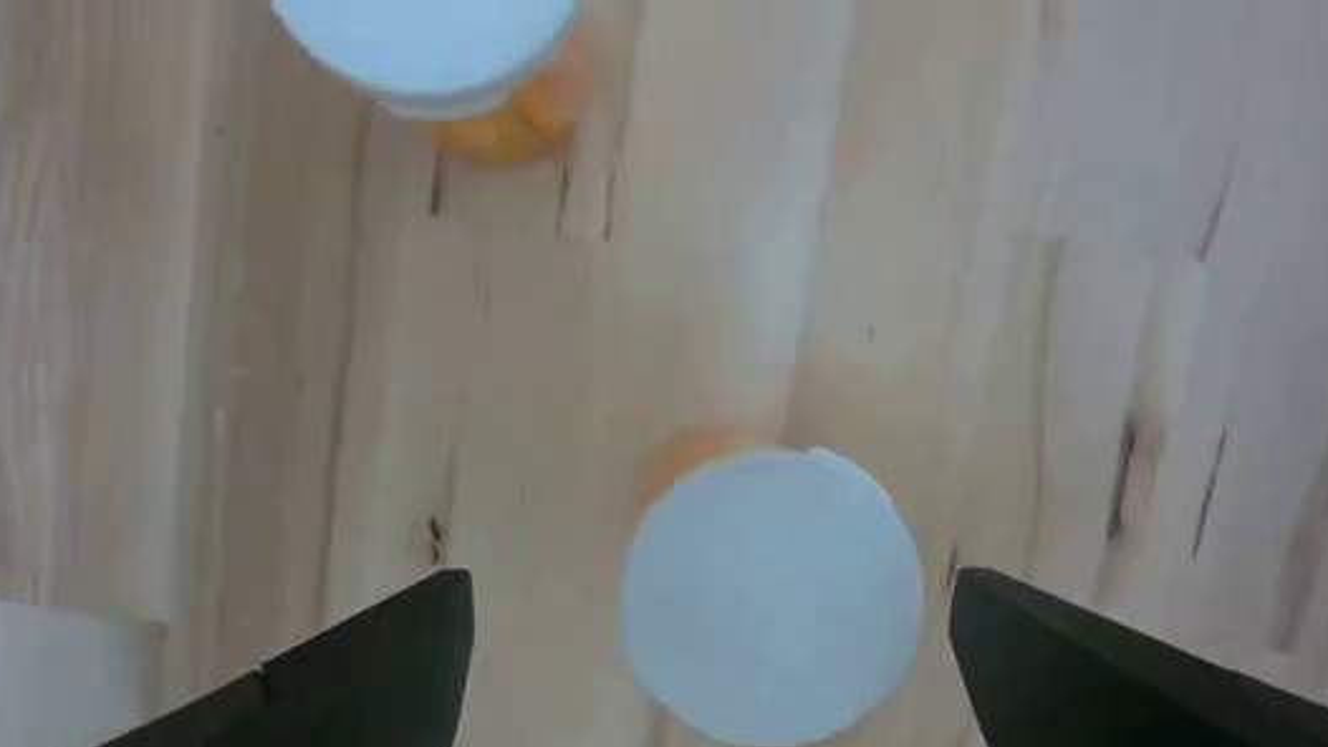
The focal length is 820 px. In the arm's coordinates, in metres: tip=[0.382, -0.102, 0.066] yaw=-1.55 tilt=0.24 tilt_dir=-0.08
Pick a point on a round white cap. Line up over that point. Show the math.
Round white cap: at (771, 576)
Where the gripper would land: (705, 580)
Error right in the image ≈ 0.009 m
Error up in the image ≈ 0.001 m
Image right, in the arm's axes = (cos(yaw), sin(yaw)) = (cos(-1.55), sin(-1.55)) = (0.021, -1.000)
Image up, in the arm's axes = (-sin(yaw), cos(yaw)) = (1.000, 0.021)
Move = error right · image right + error up · image up = 0.009 · (0.021, -1.000) + 0.001 · (1.000, 0.021) = (0.001, -0.009) m
New position = tip + move = (0.382, -0.102) + (0.001, -0.009) = (0.383, -0.111) m
Distance to move = √(0.001² + (-0.009)²) = 0.009 m
Lined up to begin with (within 0.02 m)? 0.009 < 0.02, so yes
